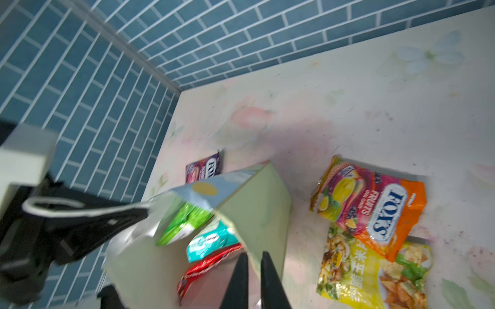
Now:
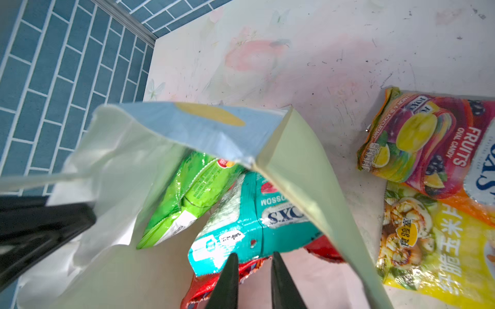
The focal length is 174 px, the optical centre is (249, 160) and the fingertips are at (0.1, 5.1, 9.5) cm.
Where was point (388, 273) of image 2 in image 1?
[324, 287]
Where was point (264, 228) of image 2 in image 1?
[228, 233]
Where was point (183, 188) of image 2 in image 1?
[189, 209]
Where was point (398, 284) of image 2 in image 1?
[328, 295]
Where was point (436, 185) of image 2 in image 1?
[352, 226]
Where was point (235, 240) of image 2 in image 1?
[213, 240]
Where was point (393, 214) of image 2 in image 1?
[331, 245]
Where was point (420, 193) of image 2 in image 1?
[345, 231]
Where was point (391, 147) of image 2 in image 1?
[329, 198]
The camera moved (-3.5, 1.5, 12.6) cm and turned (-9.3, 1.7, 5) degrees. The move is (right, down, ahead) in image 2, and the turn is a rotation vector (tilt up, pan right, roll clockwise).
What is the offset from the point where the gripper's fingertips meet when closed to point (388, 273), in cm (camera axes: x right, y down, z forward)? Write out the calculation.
Match in image 1: (324, 287)
Lens distortion: small
Without the rotation = (324, 287) rotated by (9.3, -1.7, -5) degrees = (320, 241)
Parallax in x = 320 - 388 = -68 px
Pixels from centre = 320 - 249 = 71 px
Depth = (focal length · move right - pixels from centre · move ahead) / parallax = (174 · (-3.5) - 71 · 12.6) / (-68) = (-609 - 894.6) / (-68) = -1503.6 / (-68) = 22.1 cm
Right of the camera ≈ 17.7 cm
Down from the camera ≈ 13.5 cm
From the fingertips = (right, down, depth) - fingertips = (17.7, 13.5, 22.1) - (0.1, 5.1, 9.5) = (17.6, 8.4, 12.6) cm
Would closing now pinch that exact spot? no
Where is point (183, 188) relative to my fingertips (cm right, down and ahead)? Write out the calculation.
Match in image 1: (189, 209)
Lens distortion: small
Without the rotation = (189, 209) rotated by (9.3, -1.7, -5) degrees = (189, 185)
Parallax in x = 189 - 183 = 6 px, too small to triangulate
Depth by eye ≈ 14.5 cm
Right of the camera = (x - centre x) · depth / focal length = (183 - 249) · 14.5 / 174 = -5.5 cm
Down from the camera = (y - centre y) · depth / focal length = (188 - 160) · 14.5 / 174 = 2.3 cm
From the fingertips = (right, down, depth) - fingertips = (-5.5, 2.3, 14.5) - (0.1, 5.1, 9.5) = (-5.6, -2.8, 5.0) cm
Would closing now pinch that exact spot? no
